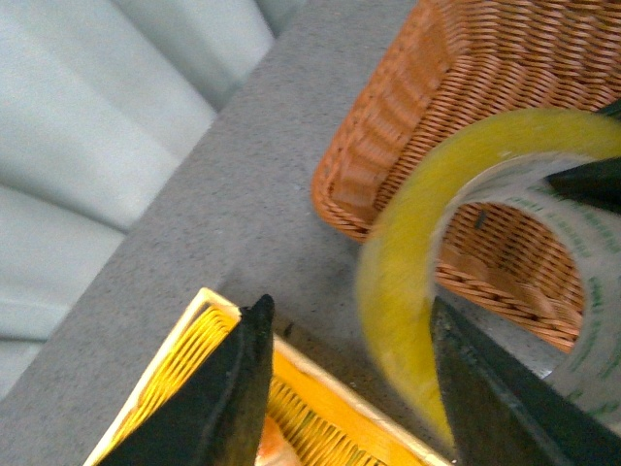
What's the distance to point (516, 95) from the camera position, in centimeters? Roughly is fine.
31 centimeters

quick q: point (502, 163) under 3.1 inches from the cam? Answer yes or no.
No

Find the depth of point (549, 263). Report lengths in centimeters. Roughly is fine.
27 centimeters

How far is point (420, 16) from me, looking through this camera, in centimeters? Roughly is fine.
30 centimeters

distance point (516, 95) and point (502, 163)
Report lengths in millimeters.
241 millimeters

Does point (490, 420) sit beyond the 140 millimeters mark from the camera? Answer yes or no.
No

